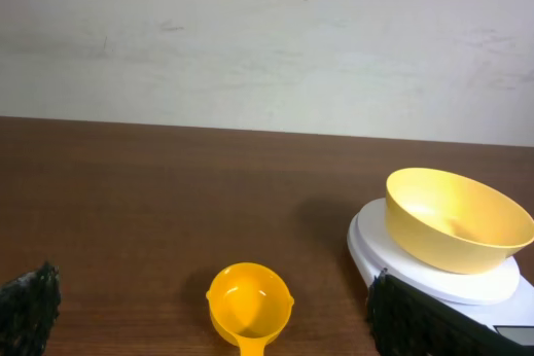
[request] Figure out the distance from the fingertips to the white scale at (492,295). Roughly is fine.
[reply] The fingertips are 30 cm from the white scale.
[request] What is the lateral distance, with direction, from the gripper tips to the yellow scoop at (250,298)? Roughly is fine.
[reply] It comes to 3 cm right.
[request] In the gripper frame, how far must I translate up or down so I'm aligned with the yellow scoop at (250,298)? Roughly is fine.
[reply] Estimate: 15 cm down.
[request] how far is the hand from the pale-yellow bowl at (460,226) at the finger tips
Roughly is fine.
[reply] About 34 cm from the pale-yellow bowl.
[request] Give me the depth of the yellow scoop at (250,298). Roughly is fine.
[reply] I'd estimate 28 cm.
